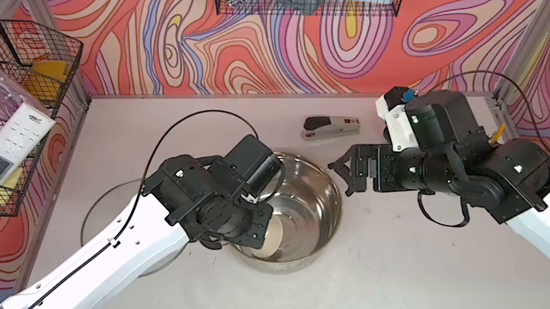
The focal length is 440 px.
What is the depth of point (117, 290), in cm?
43.8
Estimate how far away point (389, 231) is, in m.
0.969
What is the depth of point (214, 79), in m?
1.224
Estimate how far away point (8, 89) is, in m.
0.750
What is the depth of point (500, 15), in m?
1.082
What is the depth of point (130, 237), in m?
0.439
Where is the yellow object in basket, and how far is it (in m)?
(45, 79), 0.790 m
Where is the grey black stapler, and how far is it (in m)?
(314, 127), 1.103 m
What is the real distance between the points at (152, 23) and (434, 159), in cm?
79.8
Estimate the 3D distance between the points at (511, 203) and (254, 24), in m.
0.797
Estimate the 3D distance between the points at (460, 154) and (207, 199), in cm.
28.3
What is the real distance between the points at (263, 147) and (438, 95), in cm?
21.7
